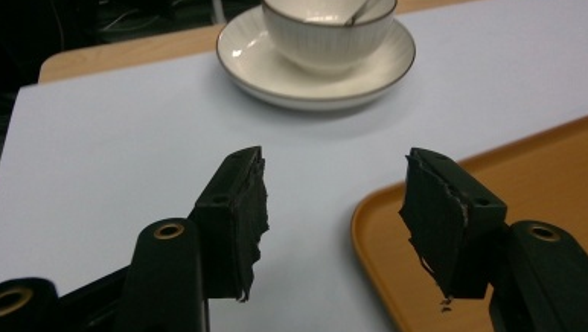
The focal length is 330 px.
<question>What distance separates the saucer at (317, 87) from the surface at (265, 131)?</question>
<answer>0.065 meters</answer>
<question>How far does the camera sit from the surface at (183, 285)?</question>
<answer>0.057 meters</answer>
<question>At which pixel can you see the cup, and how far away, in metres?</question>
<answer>(328, 26), 0.238 meters</answer>
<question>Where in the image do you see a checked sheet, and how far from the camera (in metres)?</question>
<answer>No checked sheet in view</answer>
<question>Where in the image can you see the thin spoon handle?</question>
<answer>(363, 6)</answer>
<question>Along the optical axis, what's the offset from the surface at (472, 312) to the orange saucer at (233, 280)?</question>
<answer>Not in view</answer>
